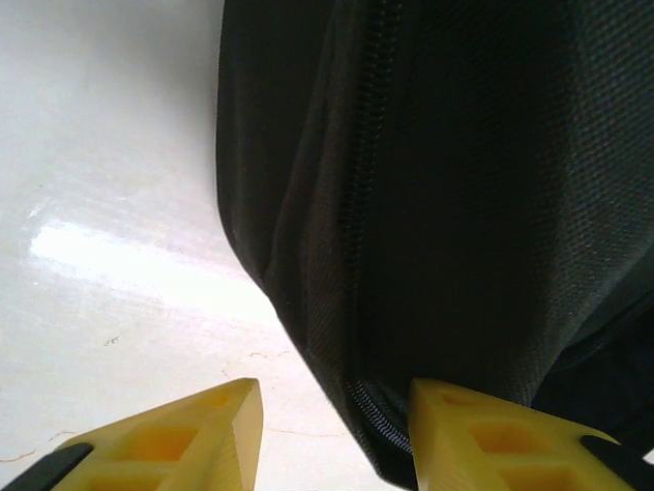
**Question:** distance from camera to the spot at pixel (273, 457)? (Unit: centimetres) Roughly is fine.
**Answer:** 26 centimetres.

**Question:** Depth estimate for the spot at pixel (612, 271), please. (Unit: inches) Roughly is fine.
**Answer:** 3 inches.

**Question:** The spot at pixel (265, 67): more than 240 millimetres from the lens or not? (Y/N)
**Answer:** N.

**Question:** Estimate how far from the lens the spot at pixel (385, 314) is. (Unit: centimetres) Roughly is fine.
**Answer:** 9 centimetres.

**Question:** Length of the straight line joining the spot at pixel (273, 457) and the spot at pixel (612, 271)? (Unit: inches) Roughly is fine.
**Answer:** 10 inches.

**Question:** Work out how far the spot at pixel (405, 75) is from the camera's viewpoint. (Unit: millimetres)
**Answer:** 67 millimetres.

